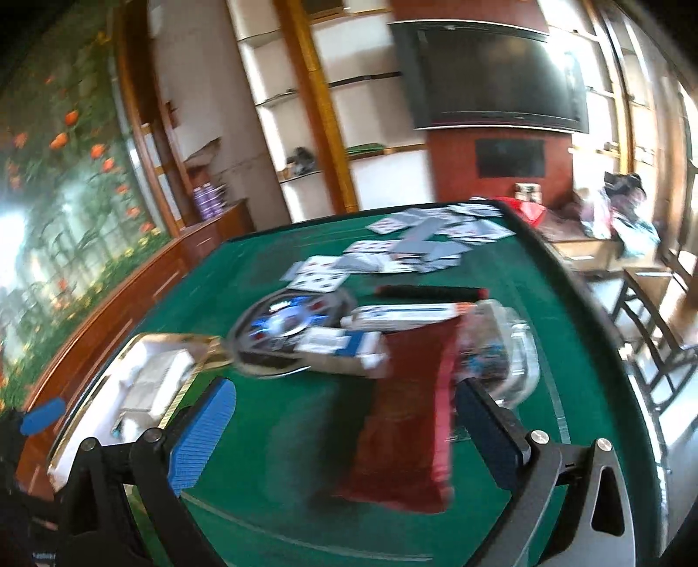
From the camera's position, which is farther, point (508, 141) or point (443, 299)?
point (508, 141)

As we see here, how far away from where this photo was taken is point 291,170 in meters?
1.43

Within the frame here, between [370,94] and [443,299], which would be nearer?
[443,299]

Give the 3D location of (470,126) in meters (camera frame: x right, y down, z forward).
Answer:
(0.697, -0.969, 1.131)

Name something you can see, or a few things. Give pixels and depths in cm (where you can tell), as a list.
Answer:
- clear plastic tub (515, 353)
- green table (270, 493): 17.7 cm
- glossy dark-red pouch (406, 427): 17.0 cm

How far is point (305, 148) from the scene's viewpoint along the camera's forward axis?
143.7cm

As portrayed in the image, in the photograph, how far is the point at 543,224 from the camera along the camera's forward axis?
1243 mm

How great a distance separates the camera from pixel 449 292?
1.064 feet

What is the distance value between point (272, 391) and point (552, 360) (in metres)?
0.30

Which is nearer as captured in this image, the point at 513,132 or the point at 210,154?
the point at 513,132

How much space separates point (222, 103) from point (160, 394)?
1929mm

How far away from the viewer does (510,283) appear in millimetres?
320

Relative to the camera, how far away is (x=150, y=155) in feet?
3.50

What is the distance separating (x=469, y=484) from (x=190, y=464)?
0.611 feet

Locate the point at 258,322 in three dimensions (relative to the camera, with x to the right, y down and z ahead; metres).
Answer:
(-0.128, 0.032, 0.386)

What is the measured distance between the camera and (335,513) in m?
0.16

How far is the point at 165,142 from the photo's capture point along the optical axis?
1.21 metres

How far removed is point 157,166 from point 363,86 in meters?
1.35
